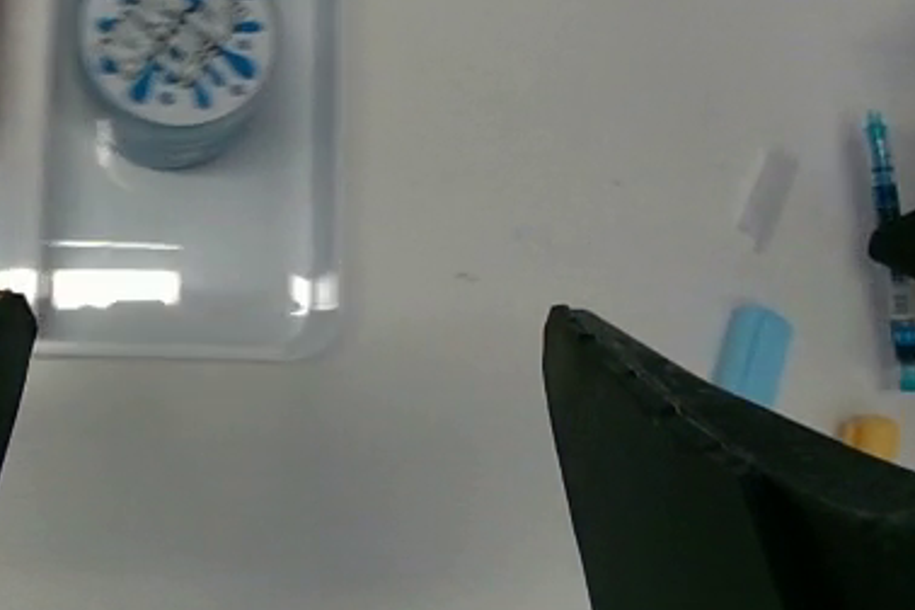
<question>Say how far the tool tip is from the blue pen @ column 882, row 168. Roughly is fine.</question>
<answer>14 inches</answer>
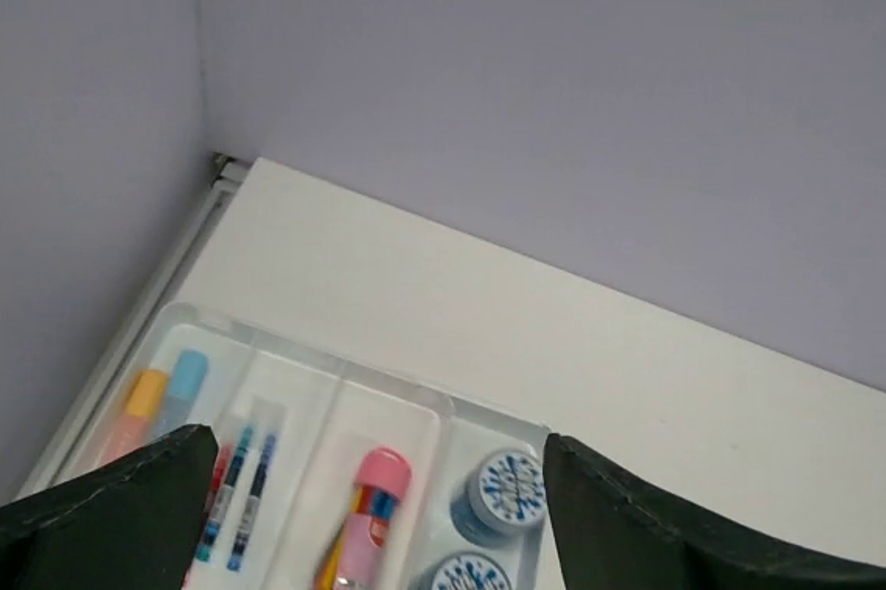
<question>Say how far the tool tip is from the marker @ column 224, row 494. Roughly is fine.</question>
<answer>14 inches</answer>
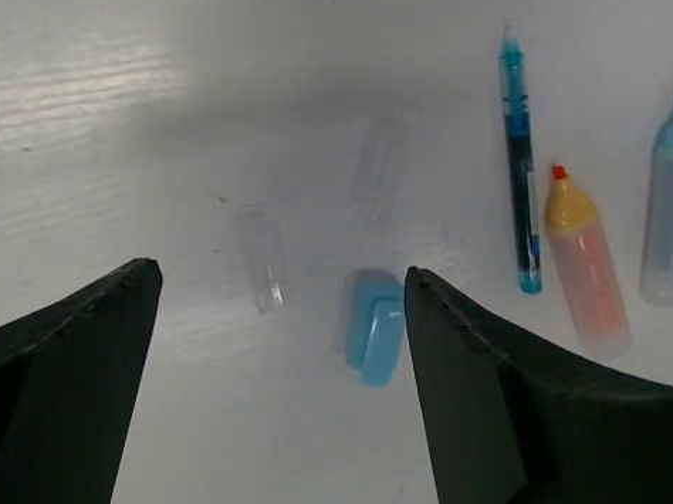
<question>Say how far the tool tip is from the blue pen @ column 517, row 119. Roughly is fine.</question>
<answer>6 inches</answer>
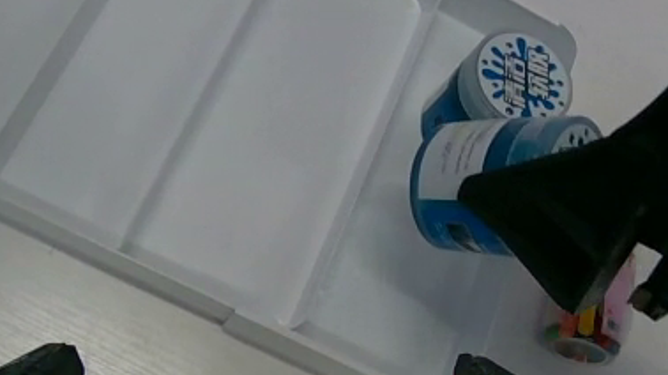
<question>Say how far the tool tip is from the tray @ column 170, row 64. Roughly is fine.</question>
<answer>12 inches</answer>
